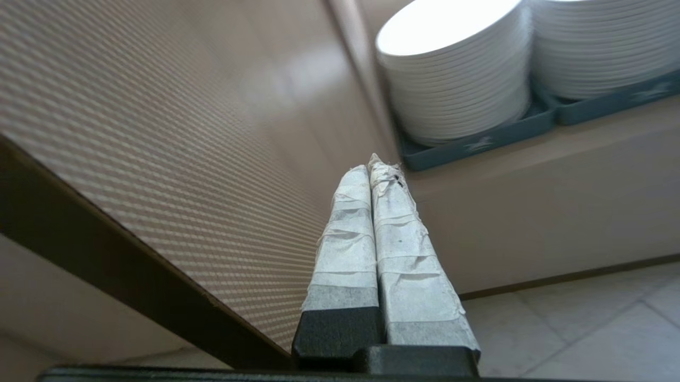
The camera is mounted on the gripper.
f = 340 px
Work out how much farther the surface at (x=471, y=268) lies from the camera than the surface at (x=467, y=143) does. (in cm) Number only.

15.2

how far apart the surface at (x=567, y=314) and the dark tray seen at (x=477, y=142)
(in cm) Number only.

46.0

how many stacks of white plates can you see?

there are two stacks of white plates.

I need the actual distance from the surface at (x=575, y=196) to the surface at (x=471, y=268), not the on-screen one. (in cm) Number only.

25.8

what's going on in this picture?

a gripper with its fingers wrapped in whitish tape is held closed next to a textured beige panel, with stacks of white plates on blue-grey trays behind it and a tiled floor below.

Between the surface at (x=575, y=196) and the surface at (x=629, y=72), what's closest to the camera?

surface at (x=629, y=72)

